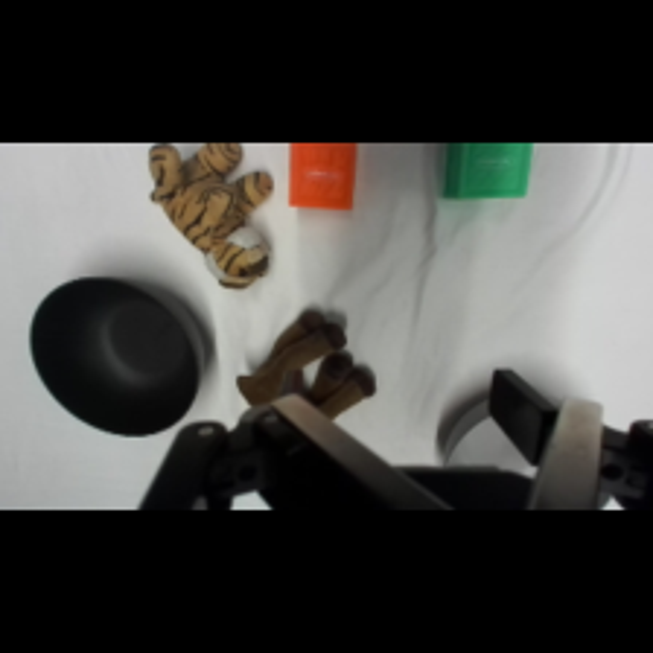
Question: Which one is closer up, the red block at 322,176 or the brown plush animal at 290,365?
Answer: the red block

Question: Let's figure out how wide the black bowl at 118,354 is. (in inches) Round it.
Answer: 7 in

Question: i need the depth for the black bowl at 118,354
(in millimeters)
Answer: 421 mm

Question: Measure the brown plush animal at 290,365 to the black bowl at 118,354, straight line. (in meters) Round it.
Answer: 0.22 m

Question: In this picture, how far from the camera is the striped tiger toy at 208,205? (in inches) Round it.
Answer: 12 in

